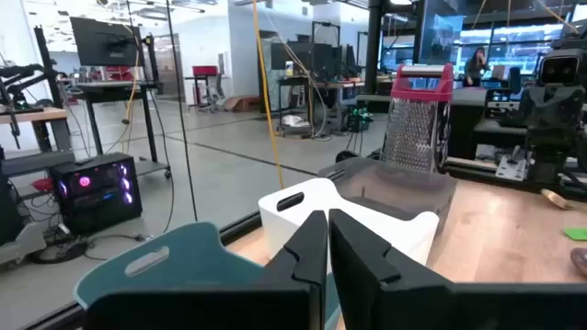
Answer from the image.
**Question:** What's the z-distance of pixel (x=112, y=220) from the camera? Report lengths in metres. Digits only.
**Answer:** 2.187

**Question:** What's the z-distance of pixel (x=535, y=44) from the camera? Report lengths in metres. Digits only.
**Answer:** 3.757

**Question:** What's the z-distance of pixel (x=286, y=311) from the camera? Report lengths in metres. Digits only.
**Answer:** 0.035

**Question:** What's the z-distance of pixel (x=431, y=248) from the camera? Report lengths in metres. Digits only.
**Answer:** 0.420

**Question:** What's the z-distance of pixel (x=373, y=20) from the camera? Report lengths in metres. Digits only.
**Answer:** 1.118

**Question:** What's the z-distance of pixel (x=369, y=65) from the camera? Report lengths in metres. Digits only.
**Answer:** 1.165

